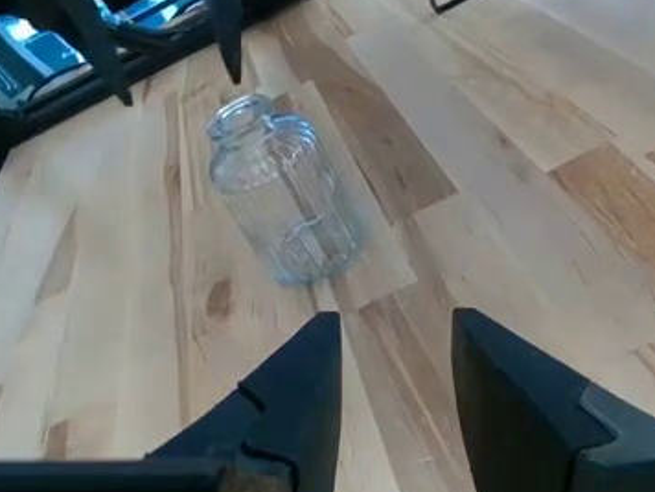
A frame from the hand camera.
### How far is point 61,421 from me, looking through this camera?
34.0 cm

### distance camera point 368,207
36.3 cm

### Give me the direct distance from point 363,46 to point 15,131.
45.7 cm

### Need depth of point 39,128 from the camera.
73.1 cm

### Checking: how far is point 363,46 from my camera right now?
53.0 cm

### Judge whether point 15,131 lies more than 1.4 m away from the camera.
nope

